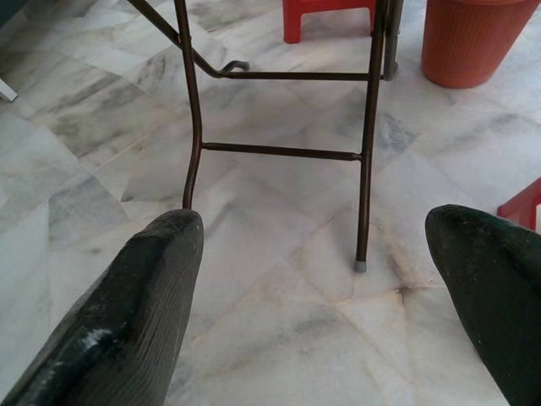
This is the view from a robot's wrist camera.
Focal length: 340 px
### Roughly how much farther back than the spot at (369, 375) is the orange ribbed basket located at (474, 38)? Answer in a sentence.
Relative to the spot at (369, 375), the orange ribbed basket located at (474, 38) is further back by 7.3 inches.

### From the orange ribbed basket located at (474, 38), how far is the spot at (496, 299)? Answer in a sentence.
The distance of the orange ribbed basket located at (474, 38) from the spot at (496, 299) is about 38.1 inches.

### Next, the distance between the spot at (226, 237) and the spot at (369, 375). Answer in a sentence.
The straight-line distance between the spot at (226, 237) and the spot at (369, 375) is 16.8 inches.

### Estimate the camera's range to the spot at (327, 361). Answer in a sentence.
The range from the camera to the spot at (327, 361) is 26.0 inches.

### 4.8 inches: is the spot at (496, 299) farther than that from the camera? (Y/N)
N

